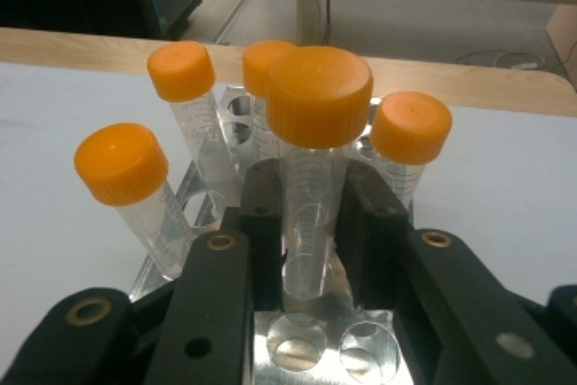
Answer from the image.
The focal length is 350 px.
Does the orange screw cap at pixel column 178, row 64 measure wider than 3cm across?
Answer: No.
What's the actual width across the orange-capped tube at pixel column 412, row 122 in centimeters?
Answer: 1.9cm.
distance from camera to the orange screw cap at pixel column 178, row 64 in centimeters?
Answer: 11.1cm.
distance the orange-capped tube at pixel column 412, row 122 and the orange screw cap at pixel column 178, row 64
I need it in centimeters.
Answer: 7.4cm.
